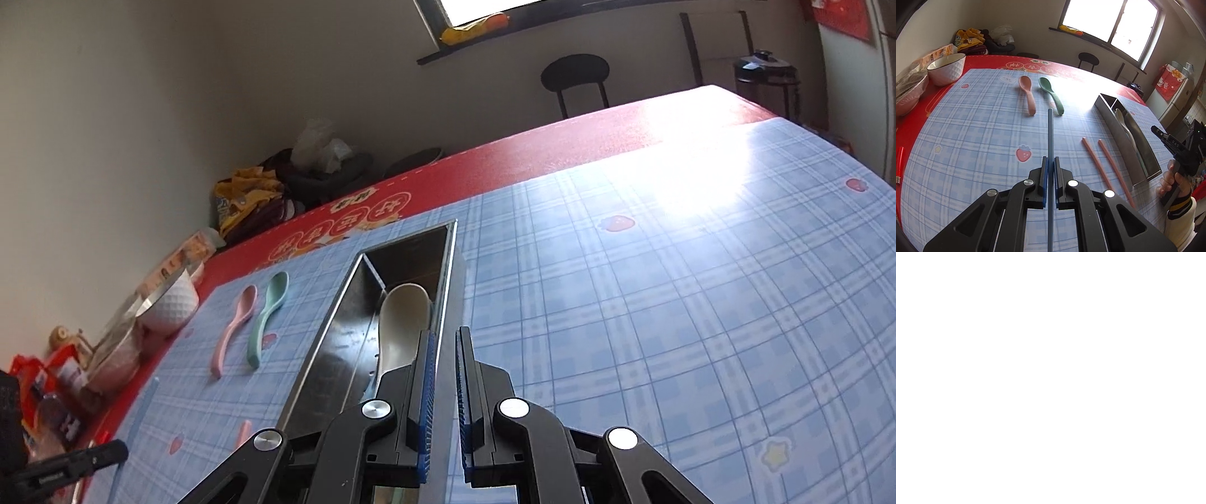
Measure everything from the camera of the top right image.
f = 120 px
What's the distance to the pink spoon @ (1028, 93) from the camera position?
A: 17.7 cm
B: 26.9 cm
C: 11.6 cm
B
What's the distance to the long steel utensil tray @ (1119, 134) from the camera position?
A: 24.8 cm
B: 38.1 cm
A
What's the distance to the blue chopstick @ (1050, 131) from the camera position?
A: 23.4 cm
B: 13.8 cm
B
What's the distance to the spot at pixel (1037, 140) from the camera position?
A: 13.5 cm
B: 8.6 cm
C: 21.1 cm
C
What's the distance to the spot at pixel (1005, 175) from the camera position?
A: 15.5 cm
B: 9.2 cm
C: 25.9 cm
A
What's the distance to the spot at pixel (1060, 78) from the camera position?
A: 14.0 cm
B: 42.3 cm
C: 20.3 cm
D: 29.3 cm
B
